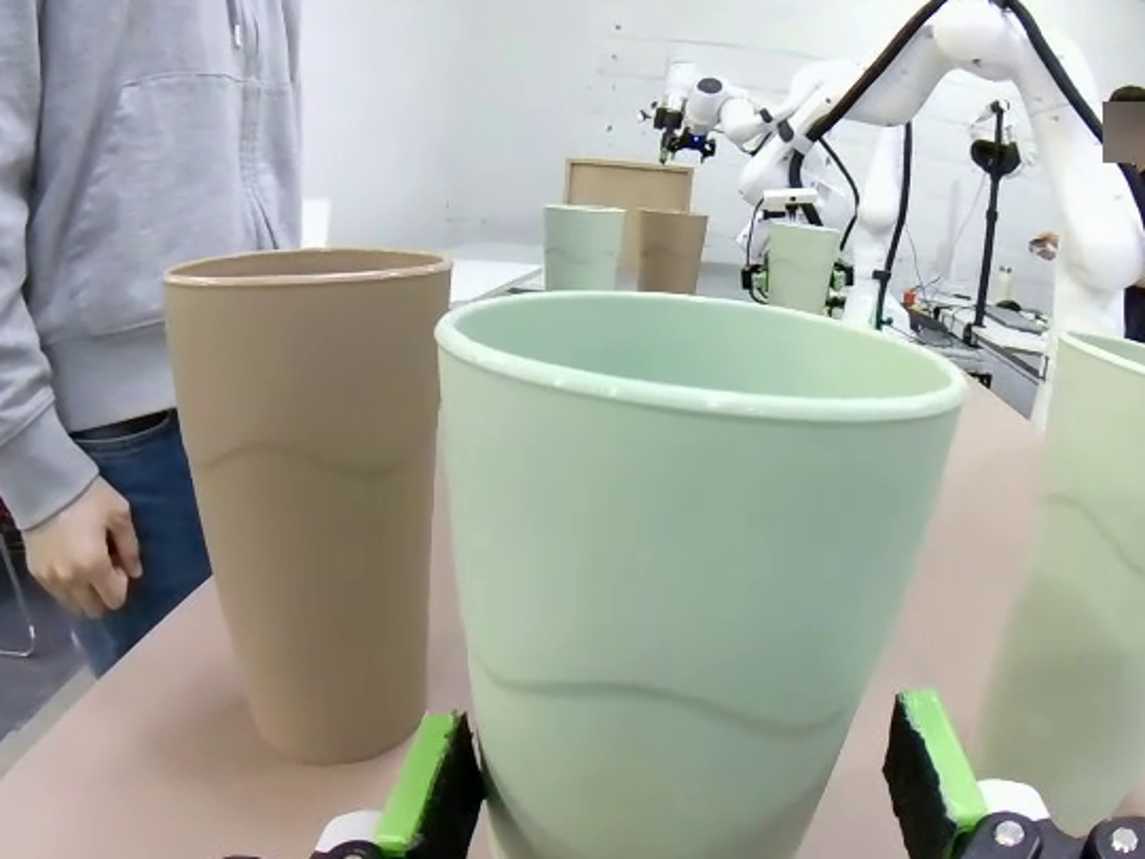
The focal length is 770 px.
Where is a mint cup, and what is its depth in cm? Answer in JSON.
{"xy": [695, 479], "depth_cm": 9.1}
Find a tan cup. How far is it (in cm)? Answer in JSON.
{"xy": [303, 362], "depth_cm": 18.1}
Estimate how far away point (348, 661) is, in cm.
22.7
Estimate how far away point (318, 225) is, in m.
1.48
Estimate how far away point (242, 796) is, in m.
0.22
